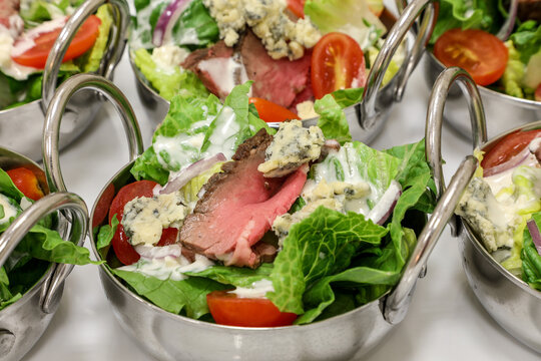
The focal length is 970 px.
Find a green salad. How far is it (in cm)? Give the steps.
Location: (264, 219)
Opposite edges: (102, 216), (433, 207)
Span in the image = sqrt((433 - 102)^2 + (216 - 207)^2) = 331 px
True span ≈ 11.4 cm
Depth = focal length * true span / span in the image = 970 * 11.4 / 331 = 33.4 cm
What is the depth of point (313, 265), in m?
0.32
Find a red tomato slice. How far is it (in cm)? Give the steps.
Location: (245, 311)
Opposite edges: (206, 302), (294, 320)
Span in the image = sqrt((294 - 206)^2 + (320 - 302)^2) = 90 px
True span ≈ 2.8 cm
Depth = focal length * true span / span in the image = 970 * 2.8 / 90 = 30.2 cm
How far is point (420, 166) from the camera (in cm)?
34.3
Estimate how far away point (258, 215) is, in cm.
33.2
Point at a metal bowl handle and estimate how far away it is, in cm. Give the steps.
Location: (427, 242)
Opposite edges: (387, 320), (471, 155)
Span in the image = sqrt((471 - 387)^2 + (320 - 155)^2) = 185 px
True span ≈ 5.6 cm
Depth = focal length * true span / span in the image = 970 * 5.6 / 185 = 29.4 cm
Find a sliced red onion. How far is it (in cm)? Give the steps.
Location: (190, 173)
Opposite edges: (158, 193), (222, 153)
Span in the image = sqrt((222 - 158)^2 + (193 - 153)^2) = 75 px
True span ≈ 2.7 cm
Depth = focal length * true span / span in the image = 970 * 2.7 / 75 = 34.9 cm
